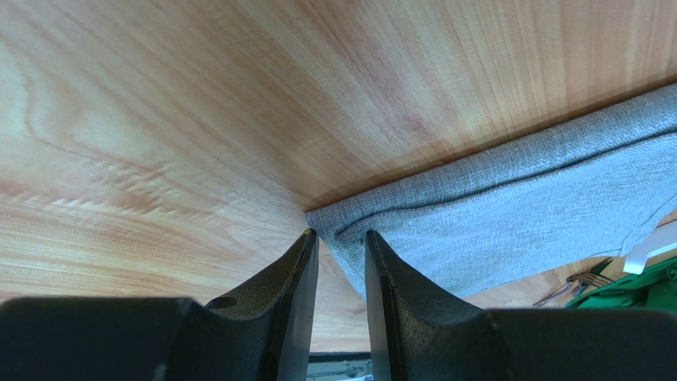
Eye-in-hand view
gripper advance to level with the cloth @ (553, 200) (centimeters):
3.1
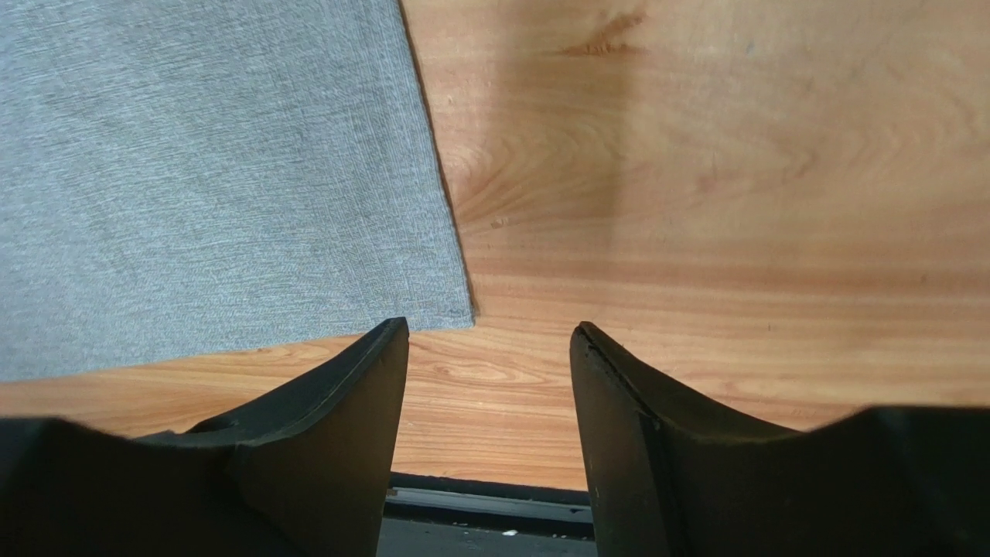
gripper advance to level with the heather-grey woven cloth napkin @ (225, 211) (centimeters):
6.1
